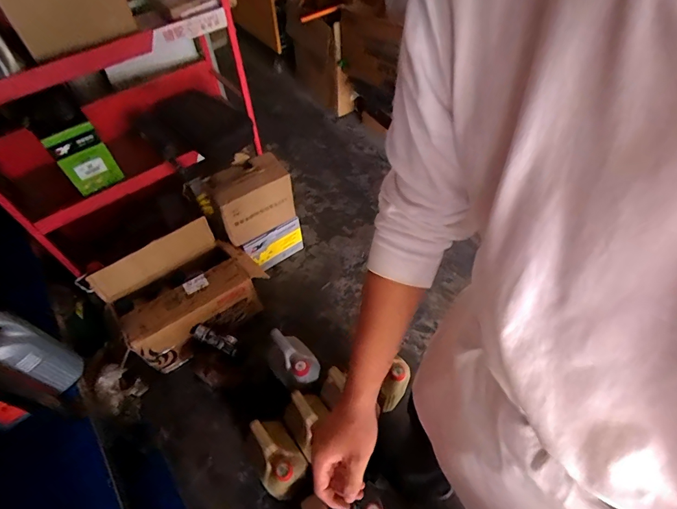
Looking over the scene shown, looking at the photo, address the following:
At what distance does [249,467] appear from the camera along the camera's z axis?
4.100 feet

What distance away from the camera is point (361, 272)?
5.308ft

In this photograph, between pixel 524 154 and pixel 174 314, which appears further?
pixel 174 314

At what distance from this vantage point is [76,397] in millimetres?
933

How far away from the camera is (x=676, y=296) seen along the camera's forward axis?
19.0 cm

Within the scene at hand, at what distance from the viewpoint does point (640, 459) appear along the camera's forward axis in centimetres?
25.0

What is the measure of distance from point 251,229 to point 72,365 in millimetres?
718

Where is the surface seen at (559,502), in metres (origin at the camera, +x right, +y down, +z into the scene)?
(0.178, 0.200, 0.316)

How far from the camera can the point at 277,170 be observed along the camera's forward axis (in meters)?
1.42

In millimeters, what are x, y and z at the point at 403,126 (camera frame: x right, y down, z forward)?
(61, -120, 367)

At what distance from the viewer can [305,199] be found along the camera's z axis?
1882mm

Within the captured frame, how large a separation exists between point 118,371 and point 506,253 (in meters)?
1.34

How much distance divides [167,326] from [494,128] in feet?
4.09

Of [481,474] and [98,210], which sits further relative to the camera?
[98,210]

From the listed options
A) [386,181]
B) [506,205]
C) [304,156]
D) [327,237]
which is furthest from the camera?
[304,156]

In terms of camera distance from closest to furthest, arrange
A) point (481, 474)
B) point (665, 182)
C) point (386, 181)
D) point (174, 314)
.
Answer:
1. point (665, 182)
2. point (481, 474)
3. point (386, 181)
4. point (174, 314)

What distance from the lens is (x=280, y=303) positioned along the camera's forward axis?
5.326ft

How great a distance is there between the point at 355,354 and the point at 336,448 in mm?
111

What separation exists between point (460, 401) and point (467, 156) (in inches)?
10.16

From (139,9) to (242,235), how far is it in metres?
0.74

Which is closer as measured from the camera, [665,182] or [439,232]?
[665,182]

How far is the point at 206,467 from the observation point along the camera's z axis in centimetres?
123.5

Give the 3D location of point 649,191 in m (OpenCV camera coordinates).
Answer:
(0.142, -0.029, 0.179)
